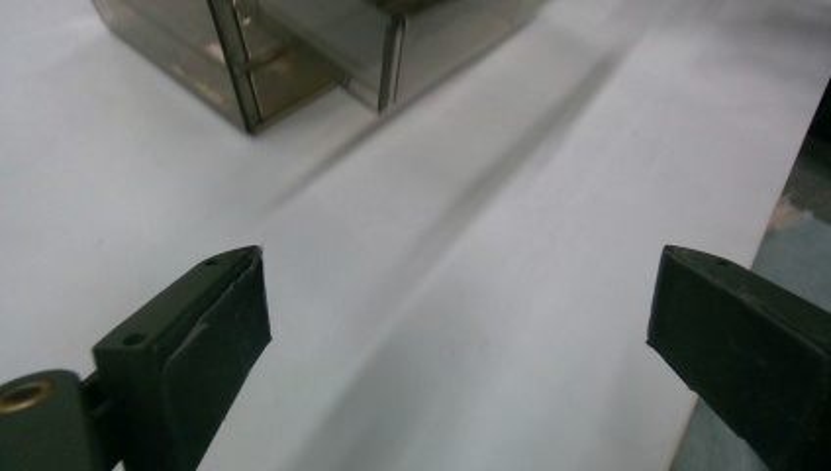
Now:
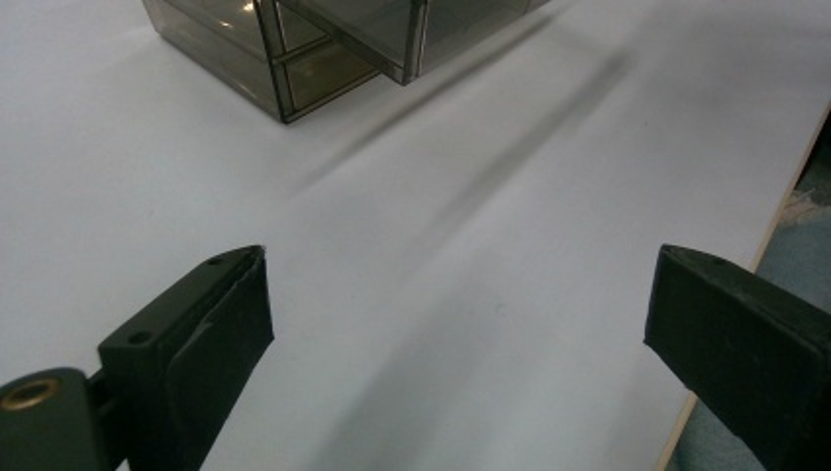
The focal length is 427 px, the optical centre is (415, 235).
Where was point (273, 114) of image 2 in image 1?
[237, 124]
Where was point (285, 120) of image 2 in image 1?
[251, 130]
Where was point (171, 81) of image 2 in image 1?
[122, 82]
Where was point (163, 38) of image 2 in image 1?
[111, 30]
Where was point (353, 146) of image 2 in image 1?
[326, 159]
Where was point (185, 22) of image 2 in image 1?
[134, 16]
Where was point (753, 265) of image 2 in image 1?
hidden
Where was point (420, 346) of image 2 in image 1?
[399, 391]
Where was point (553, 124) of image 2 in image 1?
[539, 134]
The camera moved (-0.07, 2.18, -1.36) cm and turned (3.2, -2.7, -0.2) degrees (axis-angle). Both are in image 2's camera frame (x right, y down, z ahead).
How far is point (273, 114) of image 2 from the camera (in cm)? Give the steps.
In image 1: (237, 124)
Lens distortion: small
Corrected for the turn = (237, 124) rotated by (-3.2, 2.7, 0.2) degrees = (263, 150)
Parallax in y = 150 - 114 = 36 px
Pixels from centre = 150 - 235 = -85 px
Depth = (focal length * move down - pixels from centre * move ahead) / parallax = (427 * 2.18 - (-85) * (-1.36)) / 36 = (930.86 - 115.6) / 36 = 815.26 / 36 = 22.6 cm
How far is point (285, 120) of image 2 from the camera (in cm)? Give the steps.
In image 1: (251, 130)
Lens distortion: small
Corrected for the turn = (251, 130) rotated by (-3.2, 2.7, 0.2) degrees = (276, 156)
Parallax in y = 156 - 120 = 36 px
Pixels from centre = 156 - 235 = -79 px
Depth = (focal length * move down - pixels from centre * move ahead) / parallax = (427 * 2.18 - (-79) * (-1.36)) / 36 = (930.86 - 107.44) / 36 = 823.42 / 36 = 22.9 cm
